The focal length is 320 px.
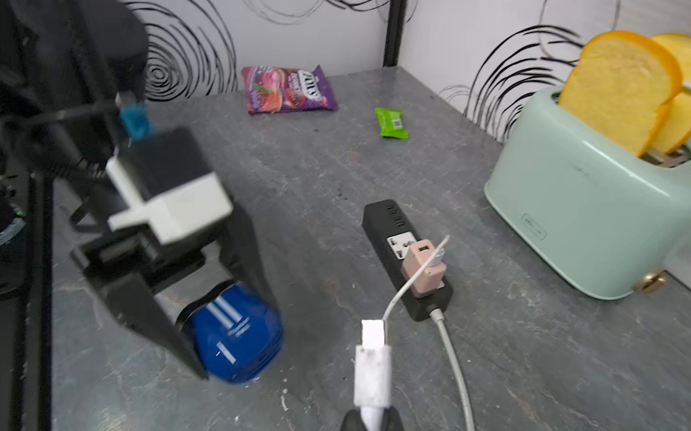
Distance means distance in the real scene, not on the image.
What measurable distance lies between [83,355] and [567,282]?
553 mm

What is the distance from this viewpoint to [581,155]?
1.097 feet

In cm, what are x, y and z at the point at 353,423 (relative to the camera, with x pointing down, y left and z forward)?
(5.1, -0.2, 8.1)

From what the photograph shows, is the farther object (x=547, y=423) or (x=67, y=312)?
(x=67, y=312)

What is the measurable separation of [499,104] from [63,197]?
732mm

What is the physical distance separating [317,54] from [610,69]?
62.1cm

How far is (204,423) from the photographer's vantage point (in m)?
0.280

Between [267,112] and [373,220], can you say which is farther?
[267,112]

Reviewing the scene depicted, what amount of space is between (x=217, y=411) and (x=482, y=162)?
20.83 inches

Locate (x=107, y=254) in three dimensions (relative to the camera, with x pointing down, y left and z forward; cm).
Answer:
(2.3, 14.3, 20.6)

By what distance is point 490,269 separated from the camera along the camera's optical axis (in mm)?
408

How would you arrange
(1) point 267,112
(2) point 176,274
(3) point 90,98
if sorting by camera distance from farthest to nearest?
(1) point 267,112 > (2) point 176,274 > (3) point 90,98

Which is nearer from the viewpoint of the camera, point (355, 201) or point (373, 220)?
point (373, 220)

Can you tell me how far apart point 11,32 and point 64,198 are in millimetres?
335

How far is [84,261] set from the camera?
19.7 cm

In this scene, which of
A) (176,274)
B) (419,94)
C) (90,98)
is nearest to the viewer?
(90,98)

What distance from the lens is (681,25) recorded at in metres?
0.387

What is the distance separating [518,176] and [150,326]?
42.5 centimetres

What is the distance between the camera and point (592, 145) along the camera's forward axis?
32.6 cm

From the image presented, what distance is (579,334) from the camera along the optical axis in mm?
350

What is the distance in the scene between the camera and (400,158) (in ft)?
1.847

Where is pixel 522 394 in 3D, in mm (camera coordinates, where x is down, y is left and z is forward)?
(171, -182, 301)

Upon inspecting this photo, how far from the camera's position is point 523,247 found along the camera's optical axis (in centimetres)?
43.8
